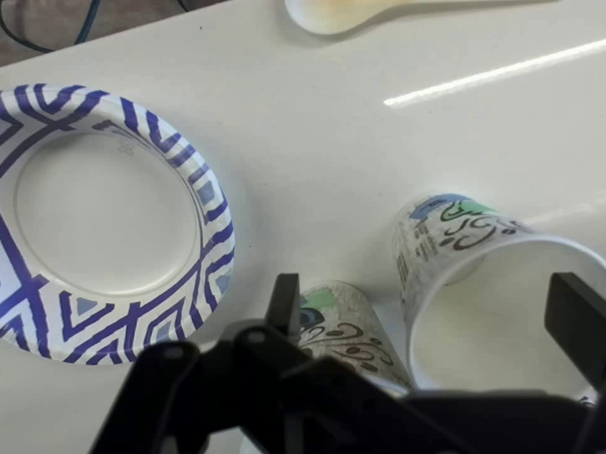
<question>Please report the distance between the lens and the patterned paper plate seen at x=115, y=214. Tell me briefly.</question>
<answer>Depth: 27.5 cm.</answer>
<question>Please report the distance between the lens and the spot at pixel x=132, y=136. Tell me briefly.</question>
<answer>Depth: 24.5 cm.</answer>
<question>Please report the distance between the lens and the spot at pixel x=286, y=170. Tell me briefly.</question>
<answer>Depth: 26.9 cm.</answer>
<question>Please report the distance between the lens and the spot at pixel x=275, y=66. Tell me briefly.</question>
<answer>Depth: 25.0 cm.</answer>
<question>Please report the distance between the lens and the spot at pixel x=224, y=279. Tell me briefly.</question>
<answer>Depth: 25.3 cm.</answer>
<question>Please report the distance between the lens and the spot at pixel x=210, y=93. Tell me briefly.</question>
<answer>Depth: 25.5 cm.</answer>
